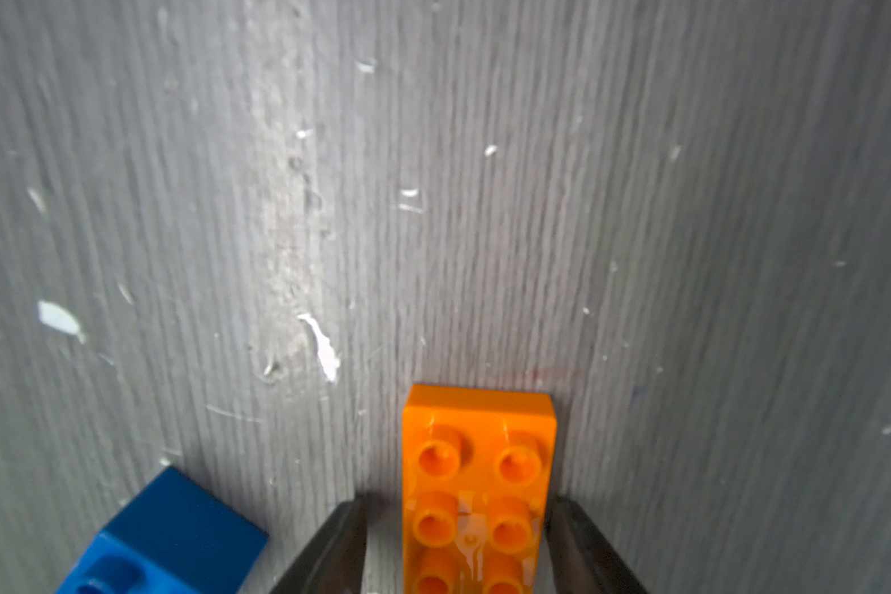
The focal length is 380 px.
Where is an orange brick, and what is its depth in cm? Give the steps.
Position in the image: (480, 442)
Endpoints: (403, 511), (544, 512)
Size in pixels = sqrt((544 - 403)^2 + (512 - 511)^2) = 141 px
Physical size ≈ 3.0 cm
Depth = focal length * physical size / size in pixels = 380 * 3.0 / 141 = 8.1 cm
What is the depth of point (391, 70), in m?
0.07
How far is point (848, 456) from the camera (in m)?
0.09
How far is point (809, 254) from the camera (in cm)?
7.3
